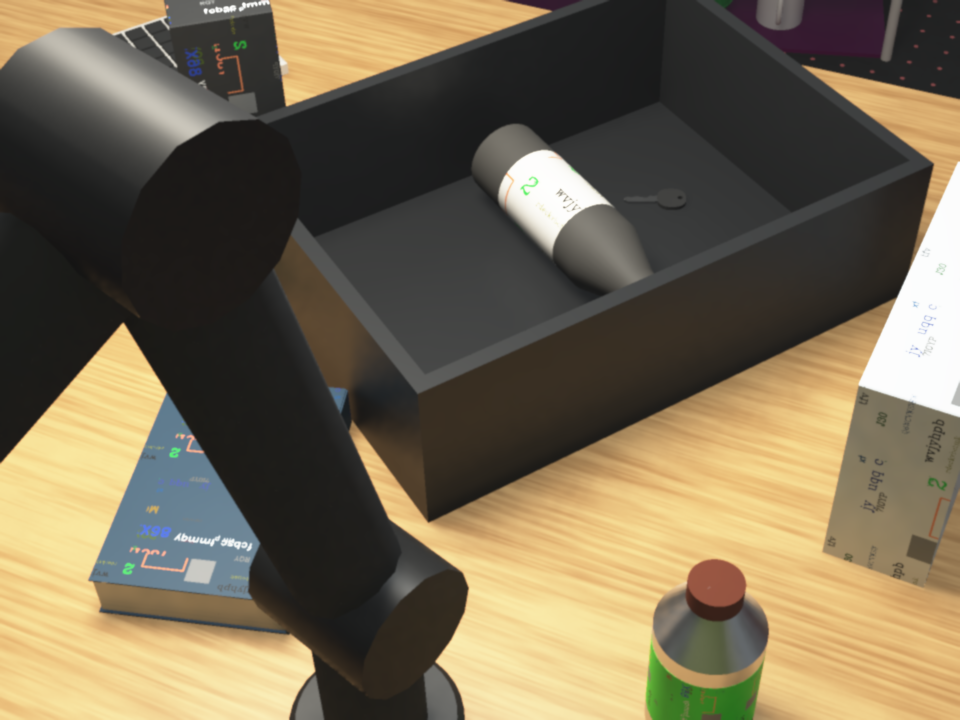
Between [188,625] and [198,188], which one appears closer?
[198,188]

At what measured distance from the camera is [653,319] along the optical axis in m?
0.952

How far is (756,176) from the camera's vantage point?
1.185 metres

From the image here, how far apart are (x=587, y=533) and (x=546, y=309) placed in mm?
205

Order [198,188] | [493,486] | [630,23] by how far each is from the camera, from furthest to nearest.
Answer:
[630,23] → [493,486] → [198,188]

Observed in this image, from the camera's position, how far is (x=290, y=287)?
1.030 metres

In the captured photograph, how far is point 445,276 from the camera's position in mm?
1120

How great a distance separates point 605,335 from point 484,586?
0.173 metres

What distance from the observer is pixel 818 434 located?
1.004 metres

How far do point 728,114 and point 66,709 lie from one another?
66.9cm

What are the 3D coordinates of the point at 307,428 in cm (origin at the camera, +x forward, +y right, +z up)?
(58.9, -6.8, -2.7)

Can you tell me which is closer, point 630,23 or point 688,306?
point 688,306

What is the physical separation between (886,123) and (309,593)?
0.760 meters

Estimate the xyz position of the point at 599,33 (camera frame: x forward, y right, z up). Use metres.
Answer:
(1.183, 0.094, 0.257)

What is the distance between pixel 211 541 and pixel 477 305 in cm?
28.8

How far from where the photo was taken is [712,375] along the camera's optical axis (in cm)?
102.9

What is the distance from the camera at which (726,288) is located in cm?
97.4

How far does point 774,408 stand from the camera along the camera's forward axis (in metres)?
1.021

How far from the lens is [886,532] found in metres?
0.895

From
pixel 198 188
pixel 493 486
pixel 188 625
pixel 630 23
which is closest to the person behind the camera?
pixel 198 188

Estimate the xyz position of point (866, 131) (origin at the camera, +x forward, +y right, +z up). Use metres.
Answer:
(1.044, 0.269, 0.159)

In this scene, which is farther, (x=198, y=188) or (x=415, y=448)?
(x=415, y=448)

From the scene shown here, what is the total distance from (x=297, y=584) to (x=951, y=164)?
744 mm
